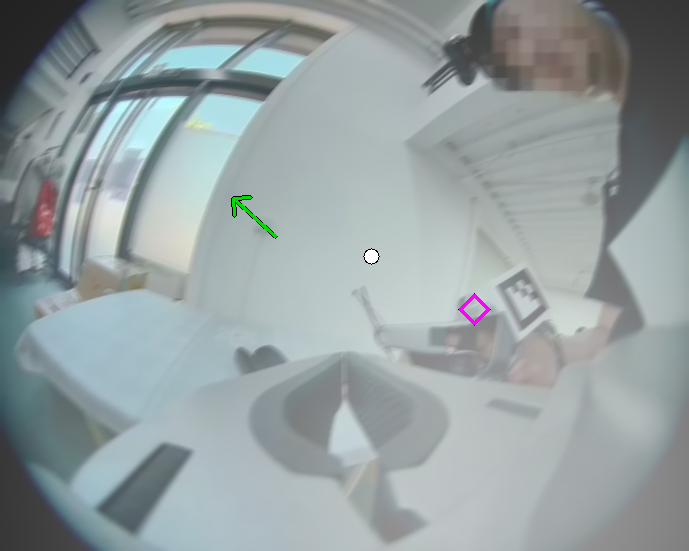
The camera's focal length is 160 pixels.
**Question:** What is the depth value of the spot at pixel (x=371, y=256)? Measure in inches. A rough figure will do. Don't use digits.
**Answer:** forty-five inches

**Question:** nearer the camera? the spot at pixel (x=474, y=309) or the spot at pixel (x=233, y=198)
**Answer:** the spot at pixel (x=474, y=309)

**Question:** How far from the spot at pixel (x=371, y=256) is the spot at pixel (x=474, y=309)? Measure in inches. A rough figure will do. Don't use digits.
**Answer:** forty inches

